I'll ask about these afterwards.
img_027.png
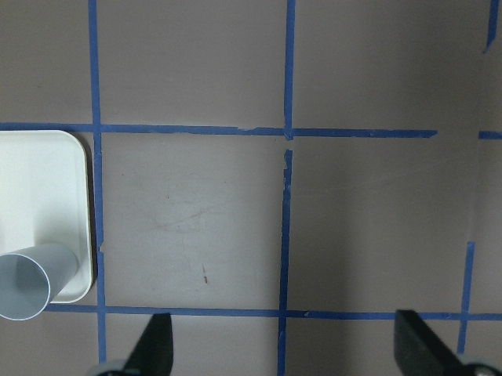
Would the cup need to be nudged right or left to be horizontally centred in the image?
right
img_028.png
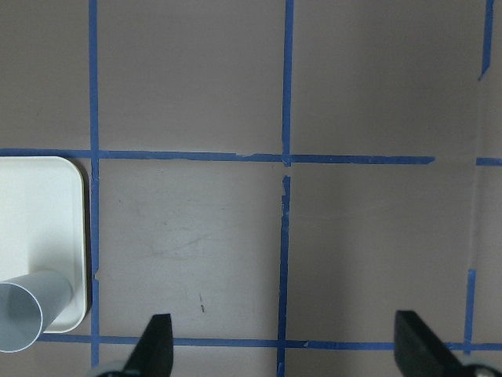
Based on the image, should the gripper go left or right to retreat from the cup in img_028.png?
right
